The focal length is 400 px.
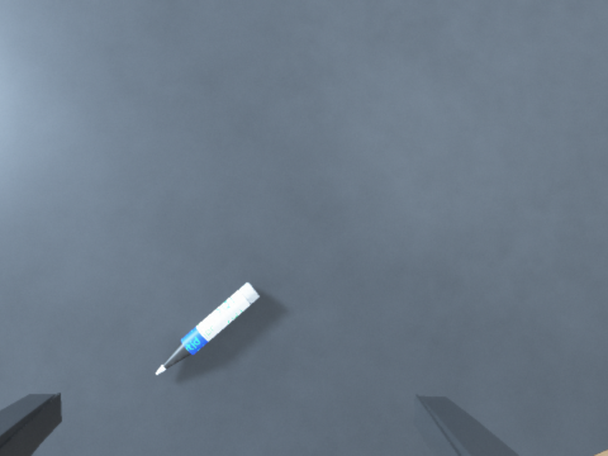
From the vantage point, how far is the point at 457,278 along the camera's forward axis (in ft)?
1.382

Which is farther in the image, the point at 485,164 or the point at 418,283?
the point at 485,164

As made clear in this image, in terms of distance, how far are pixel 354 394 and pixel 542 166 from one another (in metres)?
0.315

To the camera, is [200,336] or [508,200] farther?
[508,200]

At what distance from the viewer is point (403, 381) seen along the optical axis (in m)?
0.397

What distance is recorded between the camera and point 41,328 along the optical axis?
0.352 m

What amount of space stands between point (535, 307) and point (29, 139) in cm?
53.6

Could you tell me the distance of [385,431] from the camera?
1.272 ft

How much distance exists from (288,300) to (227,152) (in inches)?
6.36

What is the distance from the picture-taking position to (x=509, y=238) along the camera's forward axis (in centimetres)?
43.6

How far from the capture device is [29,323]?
35.1cm

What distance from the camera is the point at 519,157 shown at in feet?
1.483

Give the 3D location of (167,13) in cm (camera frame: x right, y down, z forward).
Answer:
(-14.6, -22.9, 41.5)

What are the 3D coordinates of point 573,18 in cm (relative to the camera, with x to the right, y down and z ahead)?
(30.9, -24.2, 48.9)

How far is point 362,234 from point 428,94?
0.174 metres

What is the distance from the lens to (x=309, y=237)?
1.324ft
